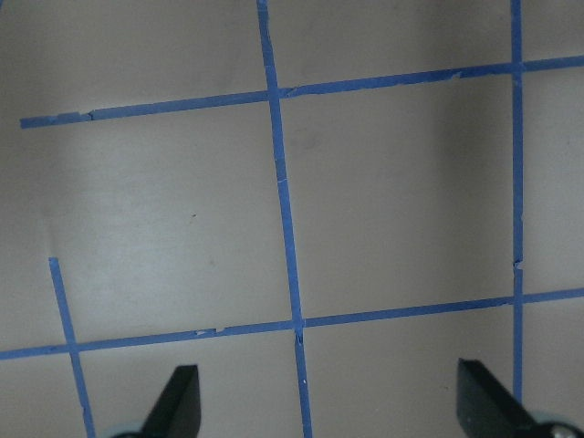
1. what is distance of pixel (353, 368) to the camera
47.1 cm
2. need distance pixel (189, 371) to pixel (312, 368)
35.5 cm
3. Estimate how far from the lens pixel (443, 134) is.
42.4 cm
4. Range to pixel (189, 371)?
13.9 cm
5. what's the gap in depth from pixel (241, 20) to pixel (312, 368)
6.9 cm
